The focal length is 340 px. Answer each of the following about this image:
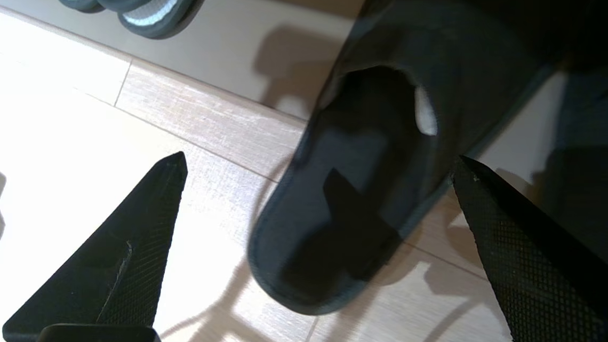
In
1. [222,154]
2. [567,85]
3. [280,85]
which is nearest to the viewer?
[567,85]

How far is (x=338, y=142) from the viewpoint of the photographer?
0.194 meters

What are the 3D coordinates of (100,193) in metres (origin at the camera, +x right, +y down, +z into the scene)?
(-0.227, 0.025, 0.372)

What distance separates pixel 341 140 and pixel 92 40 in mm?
365

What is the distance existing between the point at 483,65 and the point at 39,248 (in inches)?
19.14

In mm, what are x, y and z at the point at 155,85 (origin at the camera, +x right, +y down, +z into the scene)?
(-158, -91, 359)

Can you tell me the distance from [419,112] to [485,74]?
3.7cm

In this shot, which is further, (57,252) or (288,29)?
(57,252)

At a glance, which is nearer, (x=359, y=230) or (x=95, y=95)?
(x=359, y=230)

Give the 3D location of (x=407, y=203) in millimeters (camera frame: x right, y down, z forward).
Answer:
(53, 17, 179)

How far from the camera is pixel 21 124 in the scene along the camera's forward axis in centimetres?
42.8

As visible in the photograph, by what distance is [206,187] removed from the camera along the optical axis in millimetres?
328

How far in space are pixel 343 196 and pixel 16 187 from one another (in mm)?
449

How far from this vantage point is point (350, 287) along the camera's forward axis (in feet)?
0.619

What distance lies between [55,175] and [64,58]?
0.471ft

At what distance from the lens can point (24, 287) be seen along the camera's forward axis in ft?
1.311

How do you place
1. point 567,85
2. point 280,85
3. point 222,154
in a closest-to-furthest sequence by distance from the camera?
point 567,85
point 280,85
point 222,154

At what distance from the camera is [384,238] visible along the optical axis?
0.182 meters

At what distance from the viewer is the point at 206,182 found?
328mm

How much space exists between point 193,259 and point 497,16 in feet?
0.986

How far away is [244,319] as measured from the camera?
0.993 ft

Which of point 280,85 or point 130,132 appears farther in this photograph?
point 130,132

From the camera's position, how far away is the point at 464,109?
0.175 m
